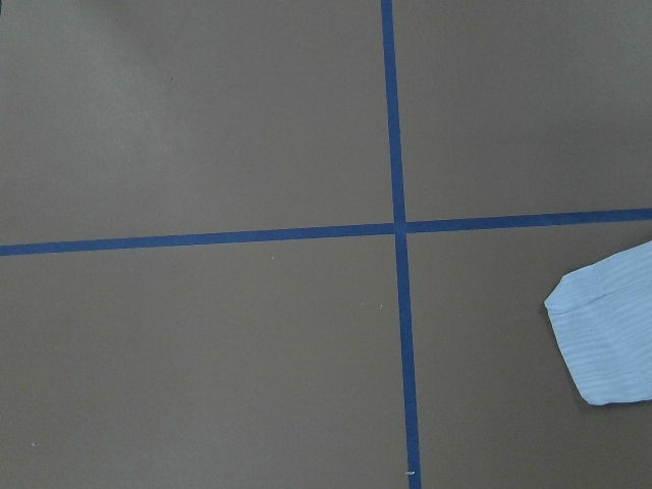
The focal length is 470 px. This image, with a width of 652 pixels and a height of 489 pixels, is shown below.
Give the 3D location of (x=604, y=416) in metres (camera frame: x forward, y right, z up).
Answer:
(0.357, 0.210, -0.128)

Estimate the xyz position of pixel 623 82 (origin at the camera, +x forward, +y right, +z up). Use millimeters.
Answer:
(373, 235, 131)

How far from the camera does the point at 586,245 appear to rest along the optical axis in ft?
1.205

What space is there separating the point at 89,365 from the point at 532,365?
1.207ft

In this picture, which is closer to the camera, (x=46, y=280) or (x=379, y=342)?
(x=379, y=342)

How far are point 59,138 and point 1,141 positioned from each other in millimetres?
59

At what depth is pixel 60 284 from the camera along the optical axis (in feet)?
1.375

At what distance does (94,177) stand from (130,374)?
17.6 centimetres

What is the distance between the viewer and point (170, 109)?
1.372 feet

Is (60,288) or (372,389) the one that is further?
(60,288)

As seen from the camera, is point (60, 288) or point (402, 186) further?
point (60, 288)

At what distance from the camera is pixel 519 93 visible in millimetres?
382

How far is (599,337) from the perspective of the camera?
357 millimetres

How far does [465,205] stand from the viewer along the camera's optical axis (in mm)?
381

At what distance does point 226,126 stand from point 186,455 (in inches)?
11.03

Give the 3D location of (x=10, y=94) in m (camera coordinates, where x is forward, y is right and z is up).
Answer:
(0.439, -0.294, 0.143)

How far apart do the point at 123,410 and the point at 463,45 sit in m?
0.418

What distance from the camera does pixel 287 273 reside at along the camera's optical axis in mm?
395

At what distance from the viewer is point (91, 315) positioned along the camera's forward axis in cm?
41.4

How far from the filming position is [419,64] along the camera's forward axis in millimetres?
394

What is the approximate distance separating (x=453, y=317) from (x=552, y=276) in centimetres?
8.2
